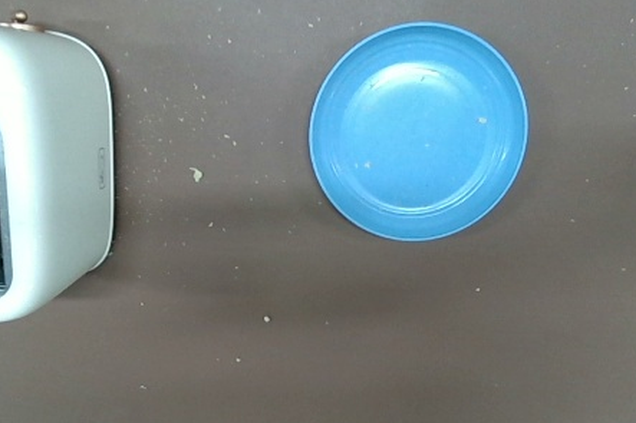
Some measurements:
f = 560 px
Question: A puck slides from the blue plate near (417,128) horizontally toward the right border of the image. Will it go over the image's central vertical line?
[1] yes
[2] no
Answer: [2]

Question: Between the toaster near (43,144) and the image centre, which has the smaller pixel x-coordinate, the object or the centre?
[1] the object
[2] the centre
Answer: [1]

